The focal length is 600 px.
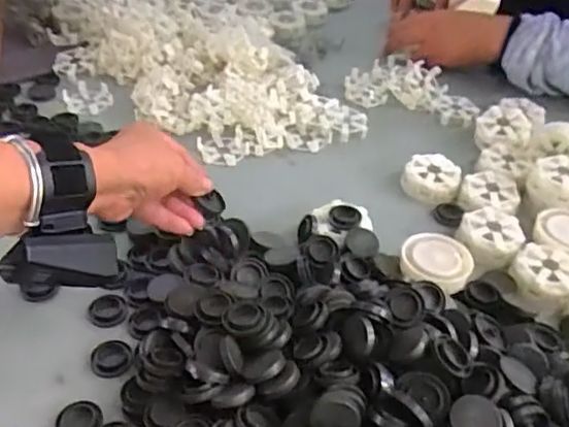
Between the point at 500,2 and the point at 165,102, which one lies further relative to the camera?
the point at 500,2

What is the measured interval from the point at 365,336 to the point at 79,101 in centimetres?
51.3

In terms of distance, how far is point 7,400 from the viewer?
453 millimetres

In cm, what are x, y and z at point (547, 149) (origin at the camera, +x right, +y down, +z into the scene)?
(29.9, -7.3, 68.2)

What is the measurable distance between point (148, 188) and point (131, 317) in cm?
14.3

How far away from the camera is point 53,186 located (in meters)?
0.377

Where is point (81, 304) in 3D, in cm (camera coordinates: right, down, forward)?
(-17.6, 7.9, 52.1)

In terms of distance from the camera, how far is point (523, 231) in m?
0.601

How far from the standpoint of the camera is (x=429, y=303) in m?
0.503

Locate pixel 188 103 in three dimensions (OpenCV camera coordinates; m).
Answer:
(-0.119, -0.135, 0.742)

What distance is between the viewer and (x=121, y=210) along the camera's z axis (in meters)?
0.429

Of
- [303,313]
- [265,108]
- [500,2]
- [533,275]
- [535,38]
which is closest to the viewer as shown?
[303,313]

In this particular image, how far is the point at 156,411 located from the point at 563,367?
1.003ft

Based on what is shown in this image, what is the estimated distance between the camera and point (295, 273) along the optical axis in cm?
53.9

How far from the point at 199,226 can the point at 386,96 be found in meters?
0.413

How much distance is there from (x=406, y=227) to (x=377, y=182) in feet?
0.238

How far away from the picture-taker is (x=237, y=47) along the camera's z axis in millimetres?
793

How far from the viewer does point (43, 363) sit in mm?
476

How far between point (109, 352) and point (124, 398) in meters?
0.052

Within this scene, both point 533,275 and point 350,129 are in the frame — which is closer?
point 533,275

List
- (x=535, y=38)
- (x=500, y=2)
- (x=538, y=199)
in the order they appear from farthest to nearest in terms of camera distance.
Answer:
1. (x=500, y=2)
2. (x=535, y=38)
3. (x=538, y=199)

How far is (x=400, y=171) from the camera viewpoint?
0.688 meters
